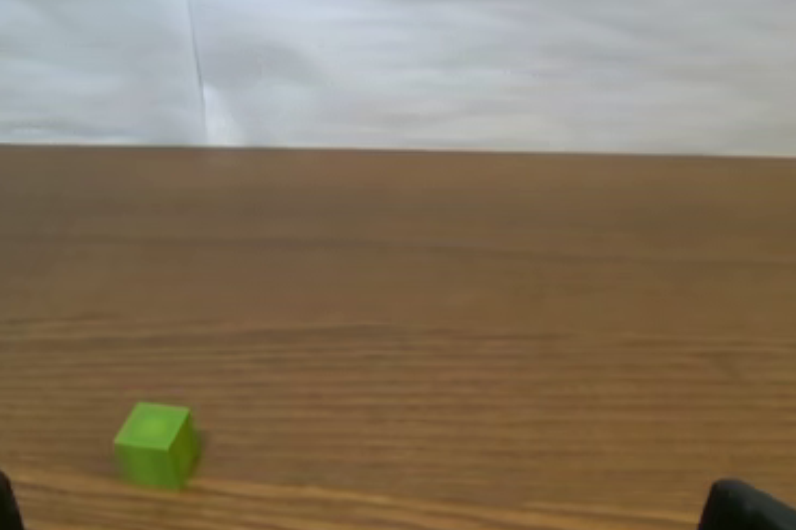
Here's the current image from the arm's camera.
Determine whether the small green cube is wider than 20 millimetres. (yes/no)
Yes.

